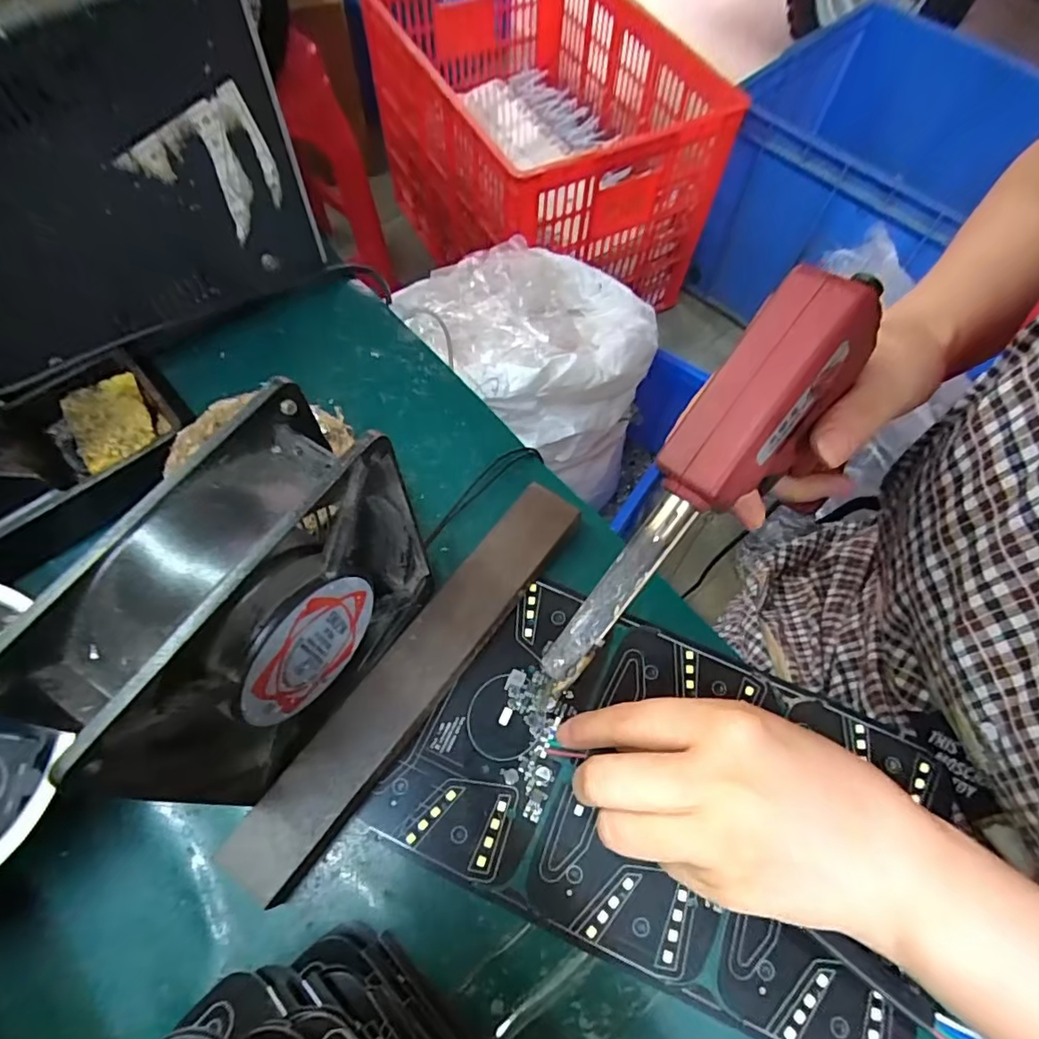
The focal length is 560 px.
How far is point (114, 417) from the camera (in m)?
0.269
